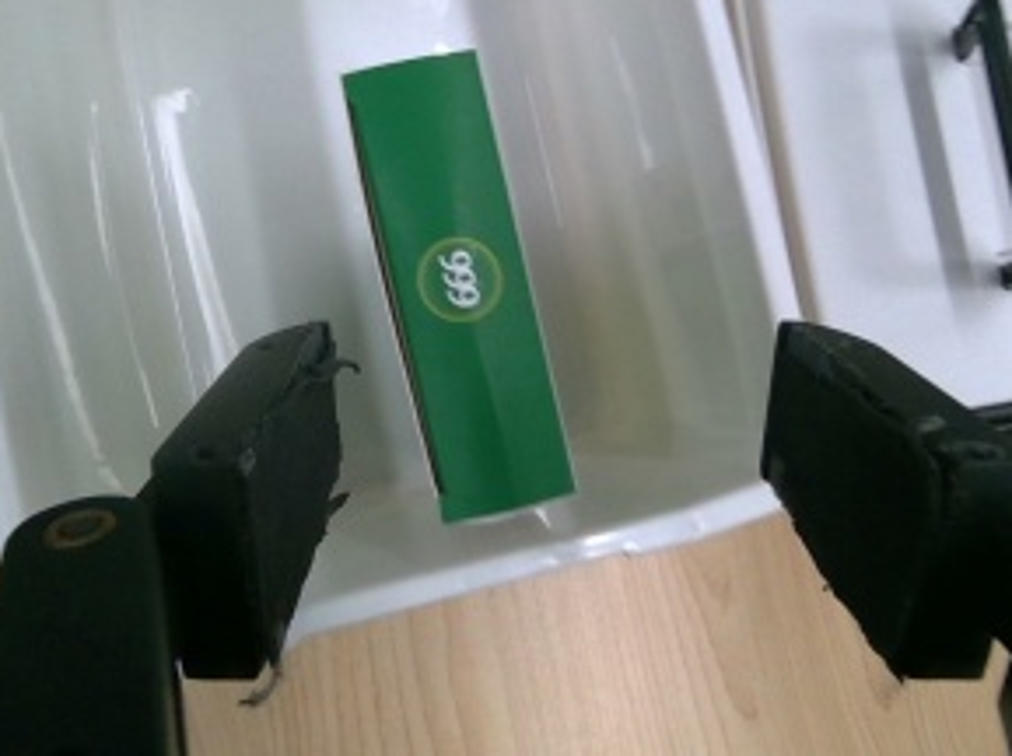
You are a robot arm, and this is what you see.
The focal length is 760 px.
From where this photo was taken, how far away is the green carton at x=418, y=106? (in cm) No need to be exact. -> 15 centimetres
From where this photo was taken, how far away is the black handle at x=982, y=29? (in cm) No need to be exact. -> 27 centimetres
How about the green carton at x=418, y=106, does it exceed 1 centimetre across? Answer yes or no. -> yes
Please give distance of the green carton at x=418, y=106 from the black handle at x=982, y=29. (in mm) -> 232 millimetres
